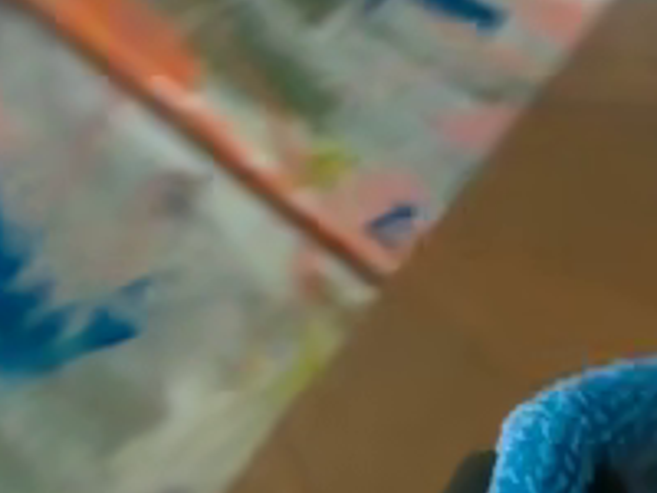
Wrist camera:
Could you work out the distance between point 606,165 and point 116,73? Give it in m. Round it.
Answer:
It's about 0.56 m.
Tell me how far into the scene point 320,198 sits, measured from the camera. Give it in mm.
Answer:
1245 mm.
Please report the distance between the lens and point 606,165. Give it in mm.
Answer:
About 844 mm from the camera.
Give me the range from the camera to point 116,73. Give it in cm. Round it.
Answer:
116 cm.
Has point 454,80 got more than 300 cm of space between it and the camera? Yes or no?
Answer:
No
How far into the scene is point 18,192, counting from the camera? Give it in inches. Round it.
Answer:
It's about 46 in away.
